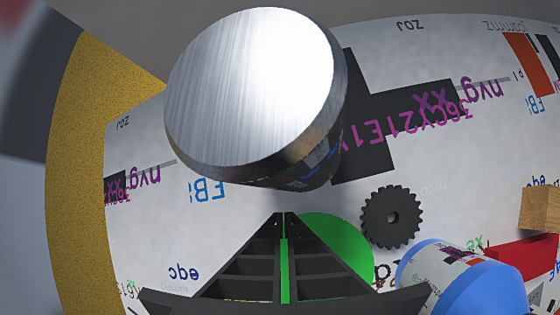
Depth estimate for the point at (406, 119), please.
Answer:
0.158 metres
I'd like the distance from the camera to the point at (274, 209).
Answer:
0.174 metres
What's the range from the camera to the point at (105, 303)?
Answer:
1.304 metres
What's the z-distance of the gear at pixel (401, 220) from the camera?
Answer:
0.136 metres
Does the can at pixel (260, 101) appear deeper in the image than the point at (252, 207)? True or false?
Answer:
false
